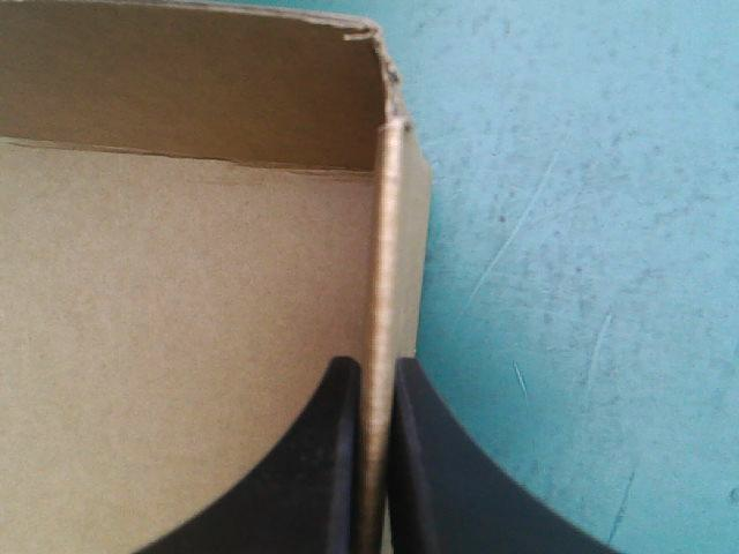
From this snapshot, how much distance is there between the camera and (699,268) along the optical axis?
0.19 metres

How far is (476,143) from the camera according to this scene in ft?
0.67

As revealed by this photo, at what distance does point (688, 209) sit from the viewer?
0.19 m

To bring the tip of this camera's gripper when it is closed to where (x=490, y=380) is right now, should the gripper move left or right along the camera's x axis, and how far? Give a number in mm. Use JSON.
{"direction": "right", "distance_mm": 41}

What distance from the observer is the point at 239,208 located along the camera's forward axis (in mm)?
200

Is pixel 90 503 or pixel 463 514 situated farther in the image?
pixel 90 503

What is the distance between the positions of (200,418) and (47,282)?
7.4 centimetres

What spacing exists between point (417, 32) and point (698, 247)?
0.404 feet

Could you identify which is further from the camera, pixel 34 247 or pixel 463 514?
pixel 34 247

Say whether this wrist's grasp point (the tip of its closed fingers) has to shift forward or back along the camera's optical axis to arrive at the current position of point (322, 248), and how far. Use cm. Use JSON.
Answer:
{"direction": "forward", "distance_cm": 7.3}

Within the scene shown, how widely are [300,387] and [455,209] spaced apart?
0.271 feet

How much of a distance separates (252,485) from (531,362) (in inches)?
5.62

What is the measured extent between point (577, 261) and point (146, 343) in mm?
154

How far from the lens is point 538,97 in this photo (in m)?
0.20

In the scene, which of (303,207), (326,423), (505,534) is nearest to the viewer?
(505,534)

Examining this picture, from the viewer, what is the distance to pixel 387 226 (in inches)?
3.70

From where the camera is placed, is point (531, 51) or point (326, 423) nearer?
point (326, 423)

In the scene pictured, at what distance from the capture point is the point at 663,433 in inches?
7.48

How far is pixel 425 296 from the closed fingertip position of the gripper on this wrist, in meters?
0.09

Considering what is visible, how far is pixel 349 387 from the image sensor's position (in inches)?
4.06

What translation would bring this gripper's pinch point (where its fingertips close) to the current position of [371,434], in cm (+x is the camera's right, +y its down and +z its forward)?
(-0.1, -0.1, -2.5)

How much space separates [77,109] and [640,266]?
18.4 centimetres

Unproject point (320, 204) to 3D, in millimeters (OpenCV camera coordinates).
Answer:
(-16, -15, 195)

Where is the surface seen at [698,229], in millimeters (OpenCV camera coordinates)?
(111, -7, 193)

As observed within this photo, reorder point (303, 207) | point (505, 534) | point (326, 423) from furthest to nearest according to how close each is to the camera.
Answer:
point (303, 207)
point (326, 423)
point (505, 534)

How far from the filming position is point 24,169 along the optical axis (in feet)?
0.69

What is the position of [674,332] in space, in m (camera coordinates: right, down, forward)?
(0.102, 0.028, 0.192)
